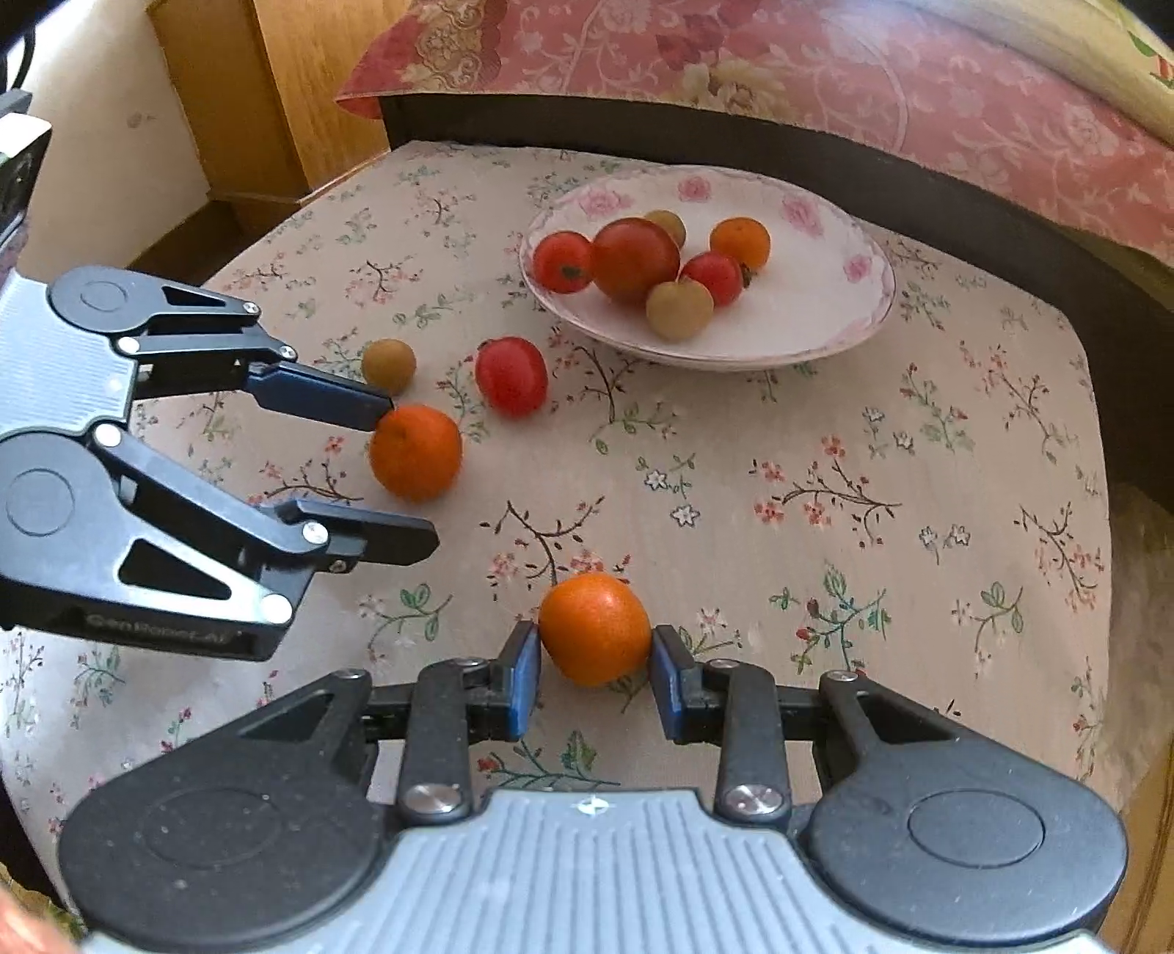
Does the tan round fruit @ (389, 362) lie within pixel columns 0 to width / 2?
yes
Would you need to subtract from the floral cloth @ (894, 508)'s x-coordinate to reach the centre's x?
yes
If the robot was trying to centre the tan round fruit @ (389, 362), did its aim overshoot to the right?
yes
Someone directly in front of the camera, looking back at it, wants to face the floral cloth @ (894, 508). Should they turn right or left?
left
